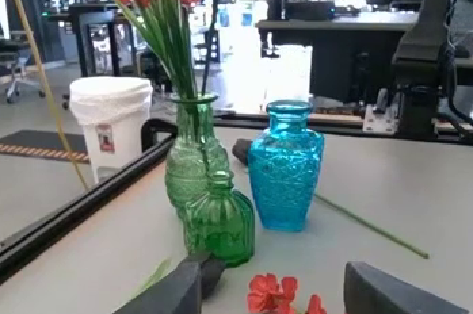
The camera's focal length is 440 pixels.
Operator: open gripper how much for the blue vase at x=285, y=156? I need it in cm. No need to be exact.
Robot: About 7 cm
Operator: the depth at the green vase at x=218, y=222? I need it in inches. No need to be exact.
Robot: About 16 in
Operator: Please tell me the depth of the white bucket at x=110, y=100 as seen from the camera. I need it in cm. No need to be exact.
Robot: About 206 cm
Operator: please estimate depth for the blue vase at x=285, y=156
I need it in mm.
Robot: About 421 mm
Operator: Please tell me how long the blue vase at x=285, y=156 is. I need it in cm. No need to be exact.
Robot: About 13 cm
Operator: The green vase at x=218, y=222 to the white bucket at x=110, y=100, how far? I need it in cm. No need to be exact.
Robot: About 184 cm
